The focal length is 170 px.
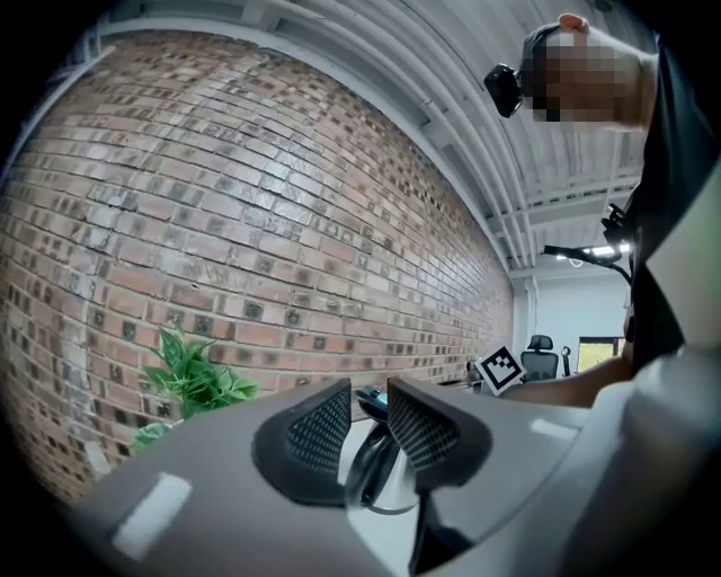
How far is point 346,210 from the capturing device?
58.2 centimetres

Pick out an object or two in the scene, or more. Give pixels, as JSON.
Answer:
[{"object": "teapot", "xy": [379, 458]}]

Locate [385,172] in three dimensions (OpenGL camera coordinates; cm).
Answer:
(10.9, 57.6, -72.8)

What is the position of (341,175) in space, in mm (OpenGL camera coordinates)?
(-83, 446, -578)

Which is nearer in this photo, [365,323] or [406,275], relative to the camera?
[365,323]

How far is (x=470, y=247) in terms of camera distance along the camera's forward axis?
4.265 ft

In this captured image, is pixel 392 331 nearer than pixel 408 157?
Yes

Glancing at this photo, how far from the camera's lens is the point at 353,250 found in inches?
23.12

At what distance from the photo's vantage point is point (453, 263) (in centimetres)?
106.0

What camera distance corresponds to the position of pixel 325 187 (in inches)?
20.98

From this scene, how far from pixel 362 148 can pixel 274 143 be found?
405mm

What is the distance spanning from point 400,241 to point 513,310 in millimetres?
3512

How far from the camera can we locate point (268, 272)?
0.422m

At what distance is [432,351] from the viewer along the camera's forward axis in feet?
2.761

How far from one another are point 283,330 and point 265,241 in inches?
9.82

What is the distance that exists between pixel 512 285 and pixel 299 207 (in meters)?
3.913

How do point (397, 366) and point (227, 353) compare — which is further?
point (397, 366)

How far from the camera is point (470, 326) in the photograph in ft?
3.888
